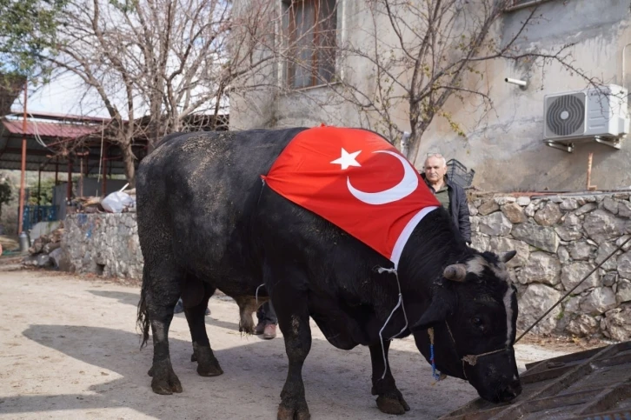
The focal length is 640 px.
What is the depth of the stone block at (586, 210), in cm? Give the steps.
Endpoints: (574, 214), (595, 204)
Actual size ≈ 24.8 cm
Size in the image = √((595 − 574)² + (214 − 204)²) = 23 px
Depth = focal length × actual size ÷ size in the image = 640 × 24.8 ÷ 23 = 690.1 cm
